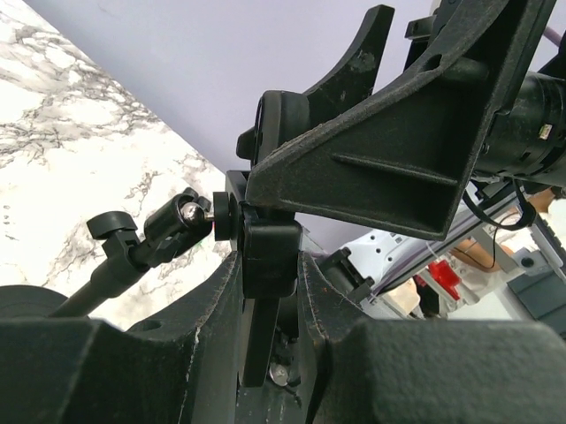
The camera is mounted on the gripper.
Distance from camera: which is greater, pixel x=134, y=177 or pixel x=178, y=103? Pixel x=178, y=103 is farther.
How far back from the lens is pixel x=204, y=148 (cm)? Roughly 70.3 cm from the viewpoint.
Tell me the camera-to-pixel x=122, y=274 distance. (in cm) Roughly 18.1 cm.
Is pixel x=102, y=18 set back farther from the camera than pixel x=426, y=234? yes
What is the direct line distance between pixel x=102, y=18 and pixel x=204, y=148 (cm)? Around 28.4 cm.
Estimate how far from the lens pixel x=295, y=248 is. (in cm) Roughly 14.5 cm from the viewpoint.
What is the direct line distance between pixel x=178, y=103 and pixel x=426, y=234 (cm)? Somewhere around 63.3 cm.
